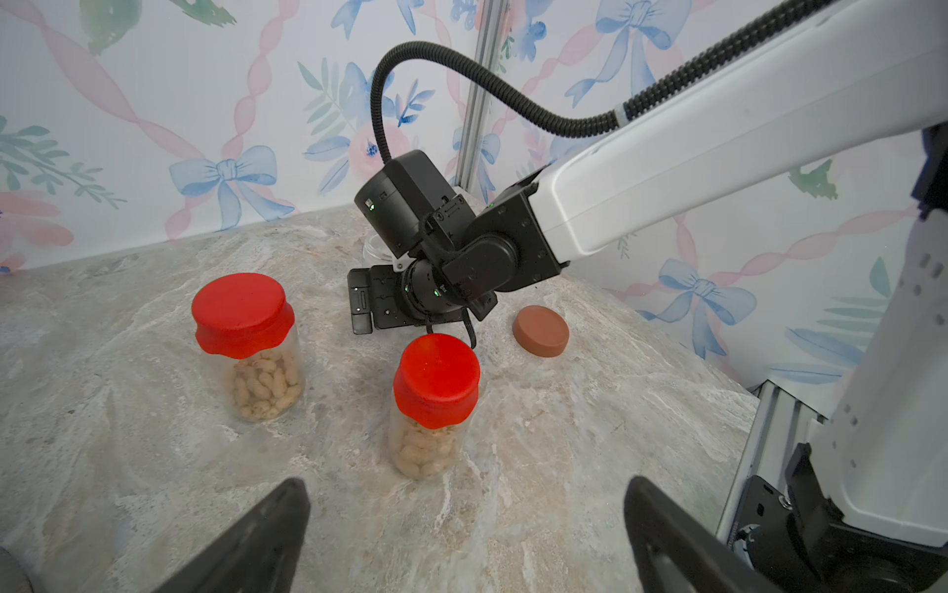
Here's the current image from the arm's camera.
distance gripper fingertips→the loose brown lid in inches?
15.6 inches
